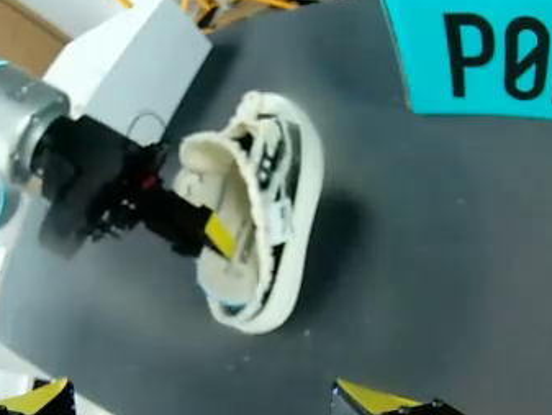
Question: What's the range from the camera to the spot at pixel [266, 5] in inches? No need to be exact. Just the number.
Answer: 78

Question: Is the spot at pixel [457, 310] or the spot at pixel [104, 325] the nearer one?
Answer: spot at pixel [457, 310]

Question: In this image, is the spot at pixel [238, 174] over 20 inches away from the camera? True or false?
Answer: false

Question: Which of the spot at pixel [241, 389] and the spot at pixel [35, 212] is at the front, depth-wise?
Answer: spot at pixel [241, 389]

Question: Depth estimate for the spot at pixel [36, 176], please. (in inches) No need to be exact. Just the number.
Answer: 10

